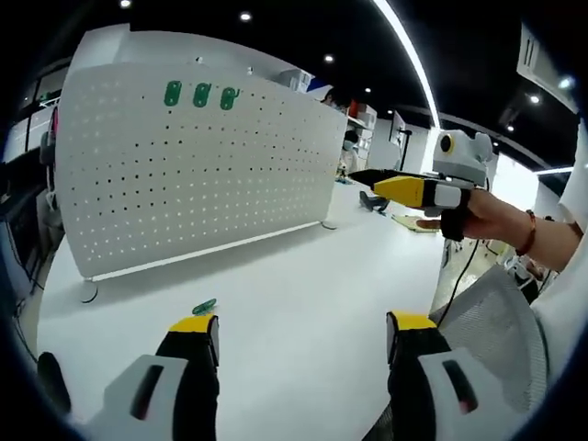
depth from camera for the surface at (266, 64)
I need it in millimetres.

~2348 millimetres

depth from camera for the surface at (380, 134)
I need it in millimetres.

~4848 millimetres

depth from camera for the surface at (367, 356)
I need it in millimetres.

~220 millimetres

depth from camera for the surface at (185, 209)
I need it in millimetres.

~314 millimetres

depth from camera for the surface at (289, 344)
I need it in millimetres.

~232 millimetres

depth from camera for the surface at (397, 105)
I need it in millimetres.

~4044 millimetres

